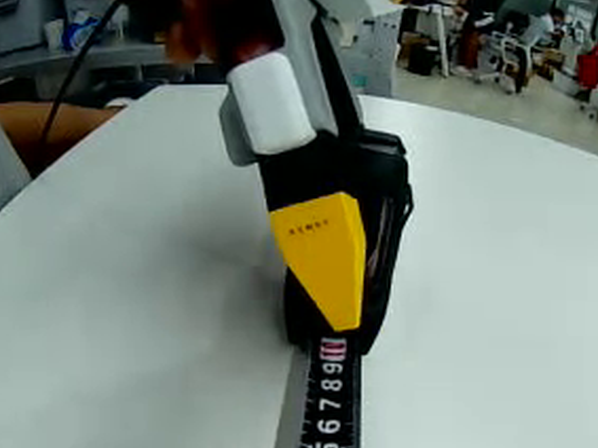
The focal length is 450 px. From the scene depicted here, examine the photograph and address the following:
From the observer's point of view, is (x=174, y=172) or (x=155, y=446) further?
(x=174, y=172)

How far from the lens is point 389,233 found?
187 millimetres

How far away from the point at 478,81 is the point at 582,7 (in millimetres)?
2189

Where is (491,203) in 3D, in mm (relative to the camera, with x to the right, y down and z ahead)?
(154, -23, 341)

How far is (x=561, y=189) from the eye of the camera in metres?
0.395

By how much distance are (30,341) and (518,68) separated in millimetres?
4791

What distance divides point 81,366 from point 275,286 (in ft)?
0.357

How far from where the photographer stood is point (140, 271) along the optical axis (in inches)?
9.58

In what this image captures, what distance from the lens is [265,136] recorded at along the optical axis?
15.7 cm

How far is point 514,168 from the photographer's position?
16.43 inches

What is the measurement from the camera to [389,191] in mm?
182

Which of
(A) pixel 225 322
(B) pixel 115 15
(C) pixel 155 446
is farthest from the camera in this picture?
(B) pixel 115 15

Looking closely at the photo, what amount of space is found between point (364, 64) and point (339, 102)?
0.856 meters

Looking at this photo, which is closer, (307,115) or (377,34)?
(307,115)

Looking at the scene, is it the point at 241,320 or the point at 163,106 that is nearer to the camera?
the point at 241,320

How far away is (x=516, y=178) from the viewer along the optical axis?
0.394 metres

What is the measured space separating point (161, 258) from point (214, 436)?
0.123m

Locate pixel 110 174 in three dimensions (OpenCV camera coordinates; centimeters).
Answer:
(-15.4, -4.9, 34.9)

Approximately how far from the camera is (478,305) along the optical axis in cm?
23.5

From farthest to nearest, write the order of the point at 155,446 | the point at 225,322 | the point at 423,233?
the point at 423,233, the point at 225,322, the point at 155,446

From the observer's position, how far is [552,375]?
194 millimetres

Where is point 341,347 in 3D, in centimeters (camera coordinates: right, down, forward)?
(1.7, 4.9, 17.2)

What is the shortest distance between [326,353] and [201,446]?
62 millimetres
